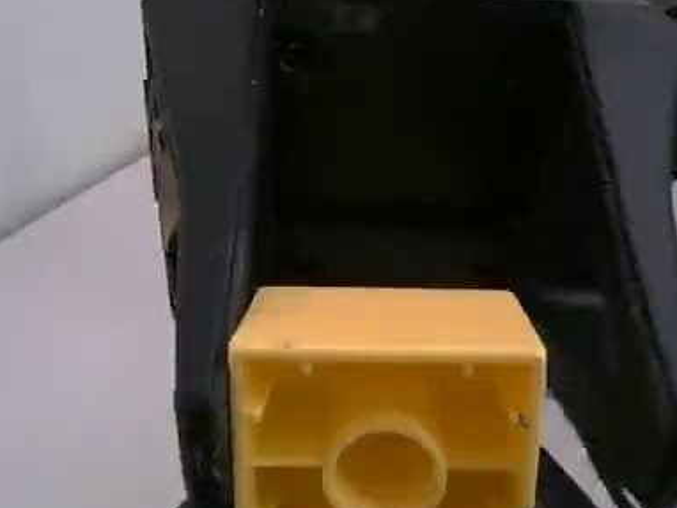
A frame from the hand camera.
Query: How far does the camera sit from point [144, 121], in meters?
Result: 0.756 m
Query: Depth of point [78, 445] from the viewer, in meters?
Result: 0.409 m
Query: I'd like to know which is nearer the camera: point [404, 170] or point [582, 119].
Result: point [582, 119]
